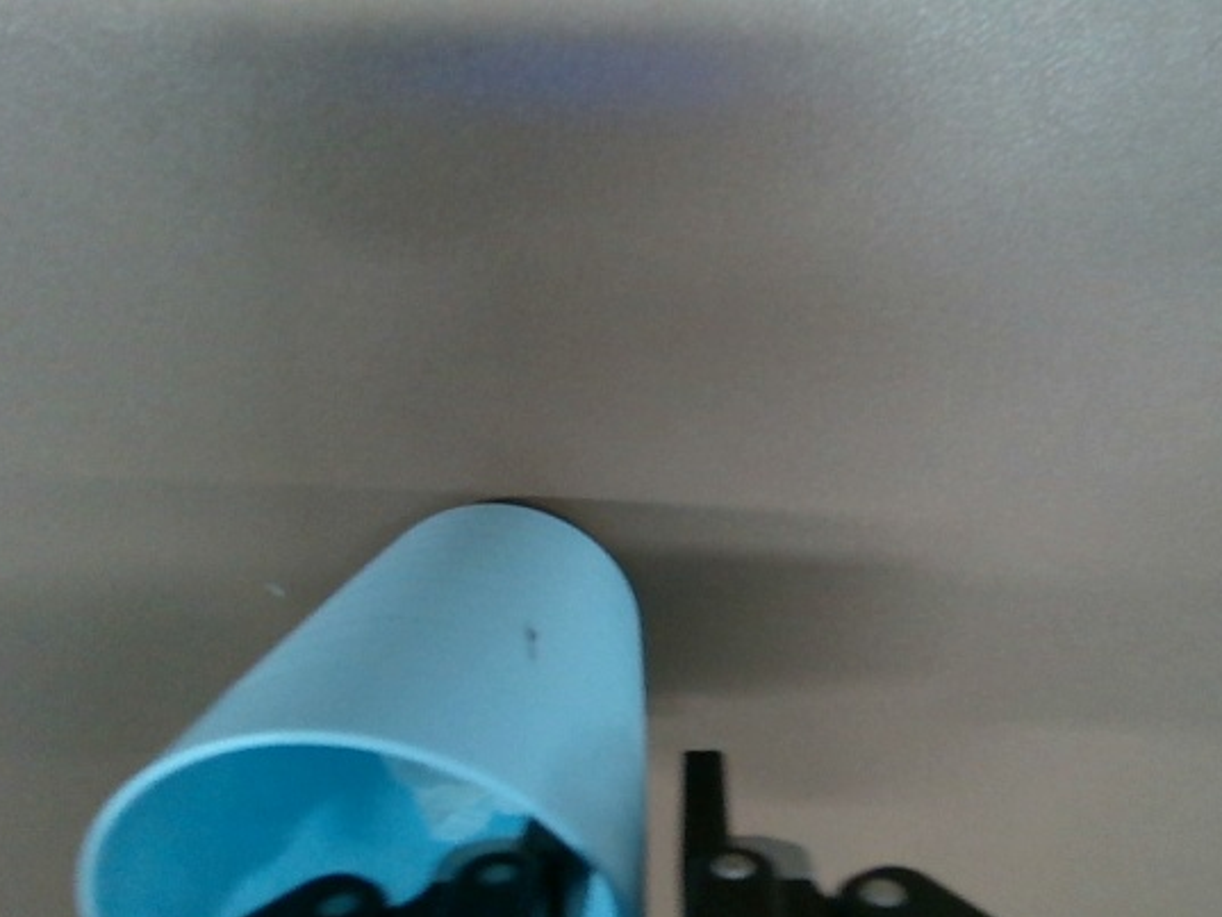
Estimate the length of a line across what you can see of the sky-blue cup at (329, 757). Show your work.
Real span ≈ 6.6 cm
Edges: (159, 755), (644, 761)
Span in the image = √((644 − 159)² + (761 − 755)²) = 485 px
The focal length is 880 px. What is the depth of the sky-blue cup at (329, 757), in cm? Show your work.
Distance from the camera = focal length × real span ÷ span in the image = 880 × 6.6 ÷ 485 = 12.0 cm
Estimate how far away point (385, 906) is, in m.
0.112
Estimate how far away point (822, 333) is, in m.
0.157
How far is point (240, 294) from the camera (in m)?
0.160
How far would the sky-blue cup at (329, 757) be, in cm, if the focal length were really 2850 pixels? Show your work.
Distance from the camera = focal length × real span ÷ span in the image = 2850 × 6.6 ÷ 485 = 38.8 cm
